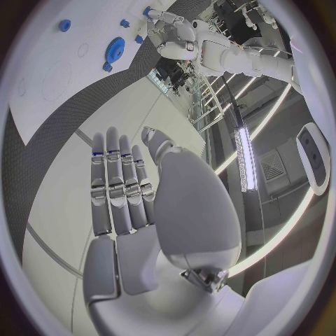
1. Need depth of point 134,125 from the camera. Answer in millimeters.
1331
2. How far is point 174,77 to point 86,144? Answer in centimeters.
191.4
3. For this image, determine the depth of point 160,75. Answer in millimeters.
1621
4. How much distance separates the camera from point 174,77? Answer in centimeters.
166.3
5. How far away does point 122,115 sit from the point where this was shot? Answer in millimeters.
1212
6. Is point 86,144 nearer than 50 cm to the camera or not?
nope
